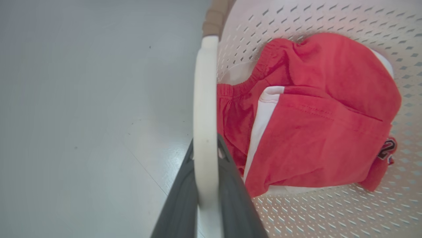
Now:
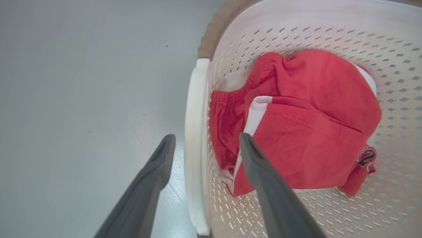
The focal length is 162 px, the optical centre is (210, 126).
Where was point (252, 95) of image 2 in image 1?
[261, 87]
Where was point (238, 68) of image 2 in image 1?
[242, 58]
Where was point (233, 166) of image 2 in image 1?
[243, 166]
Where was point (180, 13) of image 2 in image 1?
[175, 2]
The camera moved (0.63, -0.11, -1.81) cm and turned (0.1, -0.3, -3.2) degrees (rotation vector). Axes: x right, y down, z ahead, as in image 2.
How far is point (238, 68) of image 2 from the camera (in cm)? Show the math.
In image 1: (242, 58)
Lens distortion: small
With the camera's turn undone = (242, 58) rotated by (-0.1, 0.3, 3.2) degrees = (247, 60)
Shift in x = 247 − 238 = 9 px, too small to triangulate
Estimated depth ≈ 22.5 cm
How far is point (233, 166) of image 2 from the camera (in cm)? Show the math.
In image 1: (243, 166)
Lens distortion: small
With the camera's turn undone = (243, 166) rotated by (-0.1, 0.3, 3.2) degrees = (242, 168)
Shift in x = 242 − 233 = 9 px, too small to triangulate
Estimated depth ≈ 22.6 cm
